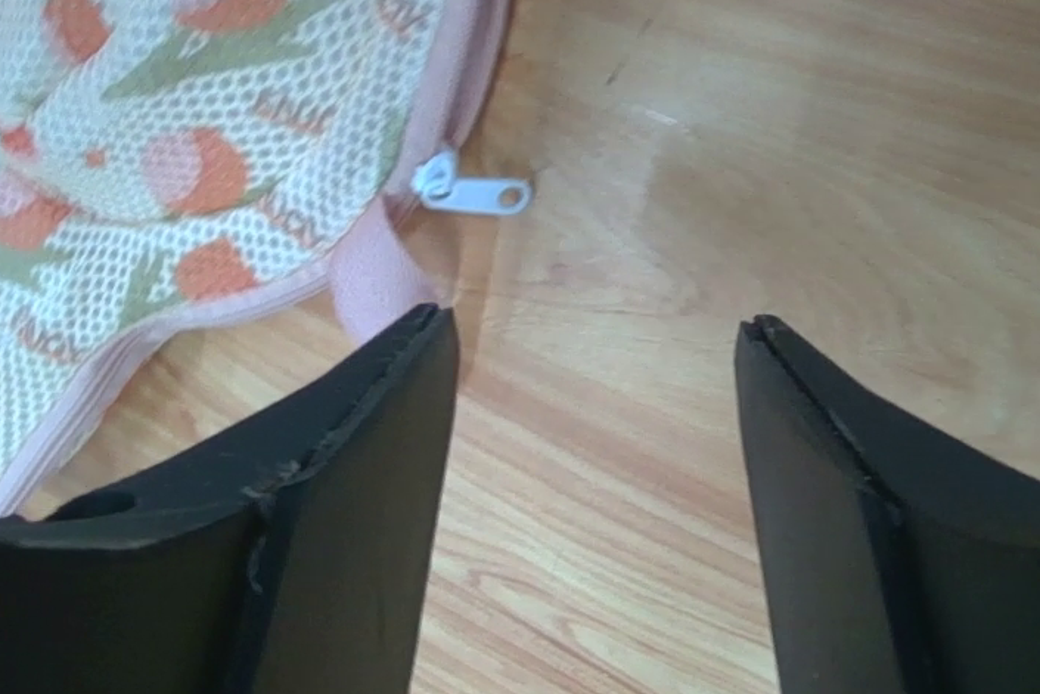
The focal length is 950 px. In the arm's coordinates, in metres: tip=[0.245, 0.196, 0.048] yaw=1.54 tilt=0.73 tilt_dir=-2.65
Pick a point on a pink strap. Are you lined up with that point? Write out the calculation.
Pink strap: pixel (379, 284)
Where the gripper would land if it went straight down: (673, 265)
Offset right in the picture ≈ -0.057 m
Offset up in the picture ≈ -0.006 m
Picture right, in the arm's axes = (cos(yaw), sin(yaw)) = (cos(1.54), sin(1.54)) = (0.031, 1.000)
Picture up, in the arm's axes = (-sin(yaw), cos(yaw)) = (-1.000, 0.031)
Move = offset right * picture right + offset up * picture up = -0.057 * (0.031, 1.000) + (-0.006) * (-1.000, 0.031) = (0.004, -0.057) m
Target = tip + move = (0.245, 0.196) + (0.004, -0.057) = (0.249, 0.139) m
Distance to move = sqrt(0.004^2 + (-0.057)^2) = 0.057 m
Lined up (within 0.02 m)? 0.057 >= 0.02, so no
